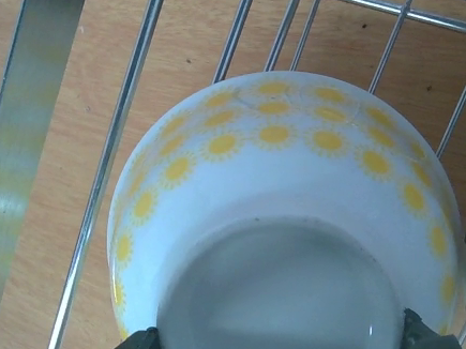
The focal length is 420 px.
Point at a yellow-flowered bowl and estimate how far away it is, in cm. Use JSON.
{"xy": [283, 214], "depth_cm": 8.2}
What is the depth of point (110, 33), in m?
0.218
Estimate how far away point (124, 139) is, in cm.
21.7
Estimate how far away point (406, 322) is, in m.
0.092
